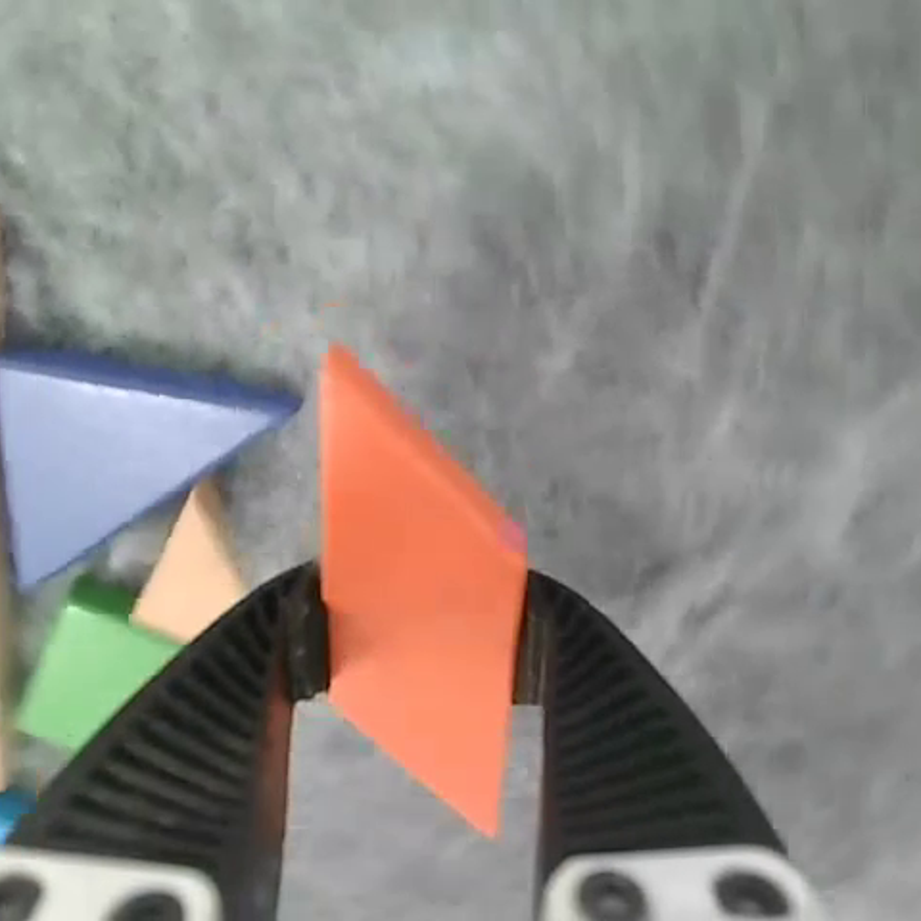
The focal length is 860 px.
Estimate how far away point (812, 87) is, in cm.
12.2
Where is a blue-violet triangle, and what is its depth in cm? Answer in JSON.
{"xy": [91, 451], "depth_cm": 14.4}
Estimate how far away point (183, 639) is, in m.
0.163
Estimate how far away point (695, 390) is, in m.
0.143
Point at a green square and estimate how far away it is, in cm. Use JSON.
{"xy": [91, 672], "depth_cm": 16.5}
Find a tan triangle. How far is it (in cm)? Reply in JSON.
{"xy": [190, 570], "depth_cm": 15.5}
